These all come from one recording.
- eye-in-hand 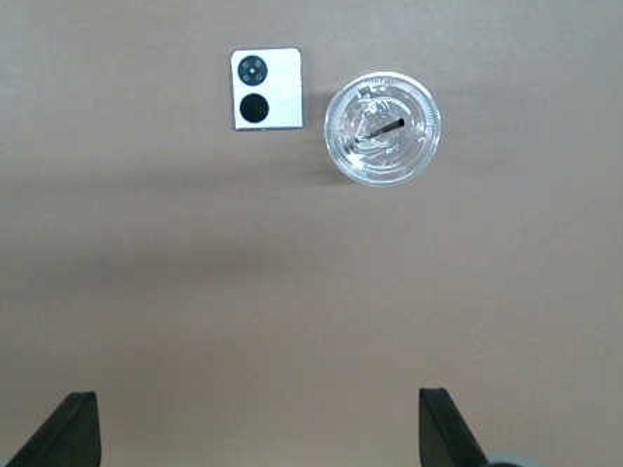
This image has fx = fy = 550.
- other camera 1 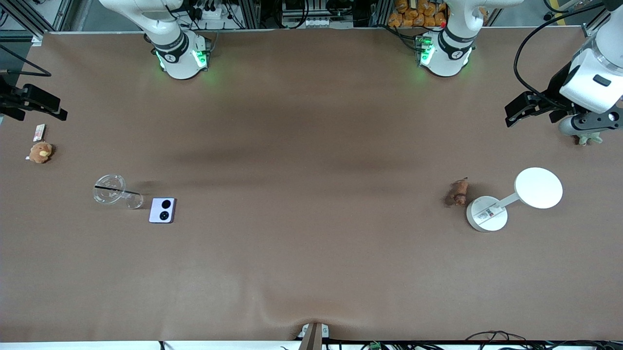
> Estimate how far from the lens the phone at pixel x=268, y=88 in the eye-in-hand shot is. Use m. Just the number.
0.582
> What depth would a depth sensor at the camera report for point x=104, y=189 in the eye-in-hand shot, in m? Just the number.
0.623
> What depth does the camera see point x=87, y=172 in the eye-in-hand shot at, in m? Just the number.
0.618
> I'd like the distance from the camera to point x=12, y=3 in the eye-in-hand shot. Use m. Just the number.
0.569
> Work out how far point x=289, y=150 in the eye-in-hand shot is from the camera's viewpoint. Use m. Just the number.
0.608
